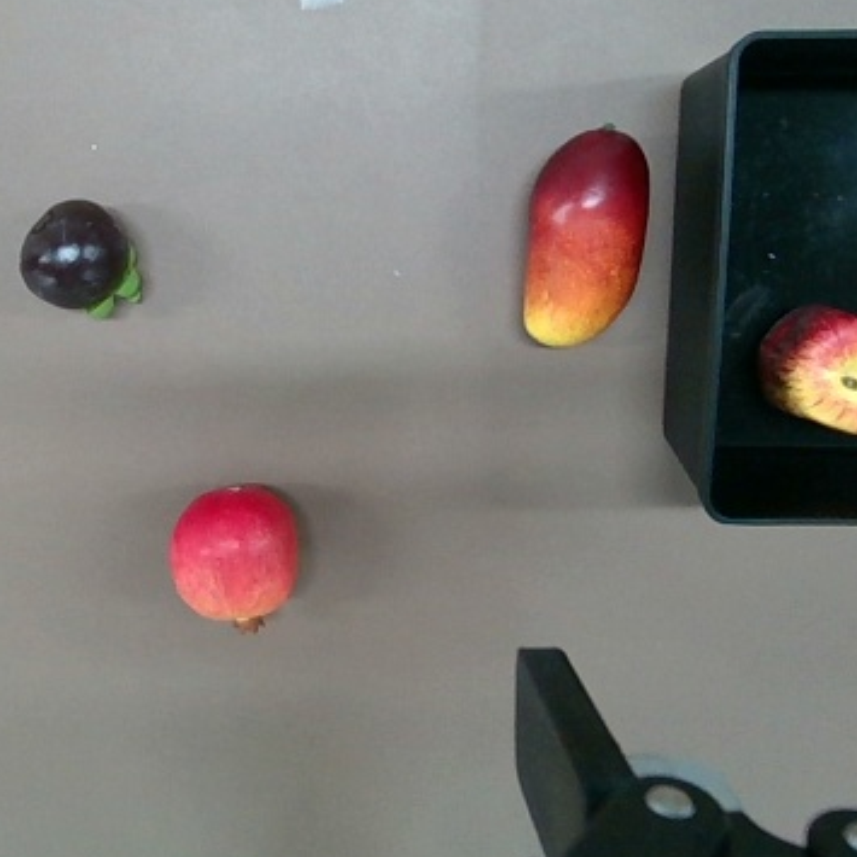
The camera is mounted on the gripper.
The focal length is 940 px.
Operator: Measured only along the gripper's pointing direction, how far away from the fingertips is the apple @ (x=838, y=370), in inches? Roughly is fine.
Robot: 13
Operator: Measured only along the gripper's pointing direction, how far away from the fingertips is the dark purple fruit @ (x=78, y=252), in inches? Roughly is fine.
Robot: 14
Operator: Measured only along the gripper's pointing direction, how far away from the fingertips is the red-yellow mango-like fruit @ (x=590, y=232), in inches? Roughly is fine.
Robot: 13
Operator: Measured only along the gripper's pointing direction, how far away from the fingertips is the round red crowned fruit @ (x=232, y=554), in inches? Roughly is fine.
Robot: 14
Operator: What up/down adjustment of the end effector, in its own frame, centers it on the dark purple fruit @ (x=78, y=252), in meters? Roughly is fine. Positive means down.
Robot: -0.07
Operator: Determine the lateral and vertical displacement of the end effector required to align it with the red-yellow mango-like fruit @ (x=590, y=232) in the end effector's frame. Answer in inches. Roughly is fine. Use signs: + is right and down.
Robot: [6, -3]
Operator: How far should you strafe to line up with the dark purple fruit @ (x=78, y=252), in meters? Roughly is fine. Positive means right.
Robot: -0.11
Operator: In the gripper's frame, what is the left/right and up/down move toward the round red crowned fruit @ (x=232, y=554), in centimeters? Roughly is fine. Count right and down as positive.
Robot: [-3, 10]
